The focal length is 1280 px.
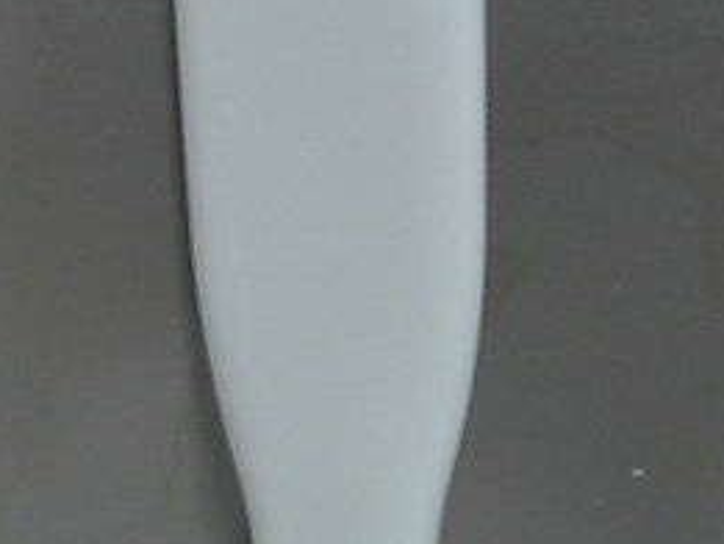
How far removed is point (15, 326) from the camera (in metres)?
0.22

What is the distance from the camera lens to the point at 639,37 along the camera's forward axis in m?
0.21

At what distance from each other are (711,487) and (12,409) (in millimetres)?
121

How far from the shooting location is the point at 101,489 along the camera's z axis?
227mm

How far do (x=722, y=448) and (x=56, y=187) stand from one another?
0.399 ft

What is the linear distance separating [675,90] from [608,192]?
2.0 cm

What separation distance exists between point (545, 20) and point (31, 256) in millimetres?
95

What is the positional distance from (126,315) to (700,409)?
0.324ft

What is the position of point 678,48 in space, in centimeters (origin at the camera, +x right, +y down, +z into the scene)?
(5.1, -3.6, 21.1)

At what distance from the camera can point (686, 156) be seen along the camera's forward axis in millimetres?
215

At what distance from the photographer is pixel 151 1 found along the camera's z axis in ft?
0.69

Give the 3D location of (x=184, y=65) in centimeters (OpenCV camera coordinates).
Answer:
(-2.8, -3.3, 20.0)

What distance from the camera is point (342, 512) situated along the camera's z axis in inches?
8.31

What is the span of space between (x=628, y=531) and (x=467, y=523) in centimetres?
2.7

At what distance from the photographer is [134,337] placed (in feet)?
0.72

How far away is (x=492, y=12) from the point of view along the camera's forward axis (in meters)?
0.21

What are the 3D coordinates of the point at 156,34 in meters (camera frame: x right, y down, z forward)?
(-0.034, -0.040, 0.210)

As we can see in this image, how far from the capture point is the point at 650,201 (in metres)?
0.22
